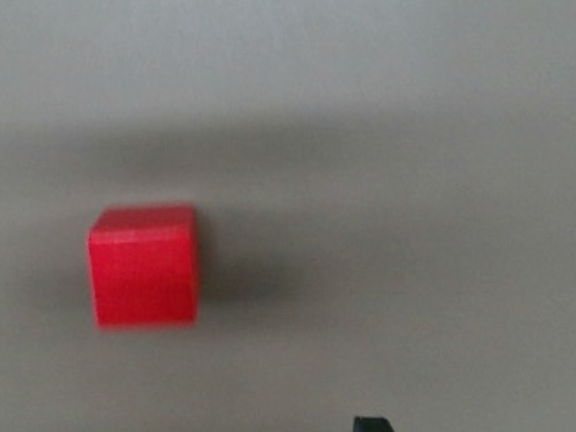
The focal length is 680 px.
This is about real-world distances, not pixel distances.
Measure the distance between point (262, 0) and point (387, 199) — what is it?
4.80 inches

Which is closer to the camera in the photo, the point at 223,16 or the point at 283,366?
the point at 223,16

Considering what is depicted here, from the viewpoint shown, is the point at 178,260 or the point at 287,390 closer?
the point at 178,260

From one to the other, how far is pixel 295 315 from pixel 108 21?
18.6cm

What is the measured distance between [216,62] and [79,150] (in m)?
0.085

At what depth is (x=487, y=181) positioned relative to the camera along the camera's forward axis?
14.60 inches

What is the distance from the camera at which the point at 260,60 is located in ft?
1.126

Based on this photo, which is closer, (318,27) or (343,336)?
(318,27)

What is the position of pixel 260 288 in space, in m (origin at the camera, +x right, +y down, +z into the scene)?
(-0.016, 0.039, 0.377)

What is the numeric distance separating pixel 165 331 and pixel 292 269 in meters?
0.079

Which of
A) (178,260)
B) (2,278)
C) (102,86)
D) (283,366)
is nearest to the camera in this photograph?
(178,260)

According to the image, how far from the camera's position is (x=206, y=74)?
0.342m

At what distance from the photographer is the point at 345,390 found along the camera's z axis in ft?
1.304

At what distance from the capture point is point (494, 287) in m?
0.388

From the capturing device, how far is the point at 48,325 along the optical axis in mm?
372

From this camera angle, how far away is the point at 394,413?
0.404 m

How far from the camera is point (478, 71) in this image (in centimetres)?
35.5

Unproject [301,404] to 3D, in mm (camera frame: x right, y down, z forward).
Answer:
(6, 107, 398)

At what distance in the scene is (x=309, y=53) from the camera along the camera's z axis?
13.55 inches

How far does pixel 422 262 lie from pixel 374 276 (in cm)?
2.6

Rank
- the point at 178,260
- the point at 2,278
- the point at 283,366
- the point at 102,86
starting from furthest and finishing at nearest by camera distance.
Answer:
the point at 283,366
the point at 2,278
the point at 102,86
the point at 178,260

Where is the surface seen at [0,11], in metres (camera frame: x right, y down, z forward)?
(-0.145, -0.104, 0.324)

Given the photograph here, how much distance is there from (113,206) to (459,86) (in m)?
0.190
